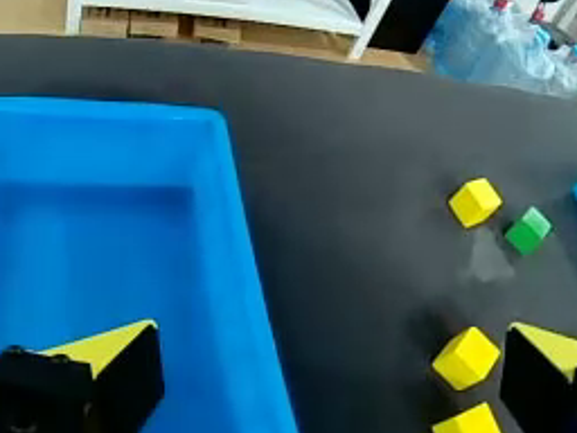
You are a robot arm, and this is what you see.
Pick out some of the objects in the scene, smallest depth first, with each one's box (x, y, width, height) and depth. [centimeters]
- yellow cube: [433, 327, 67, 63], 29.1 cm
- yellow cube: [449, 178, 54, 50], 41.0 cm
- green cube: [505, 207, 47, 48], 41.4 cm
- cardboard box: [79, 7, 49, 31], 143.3 cm

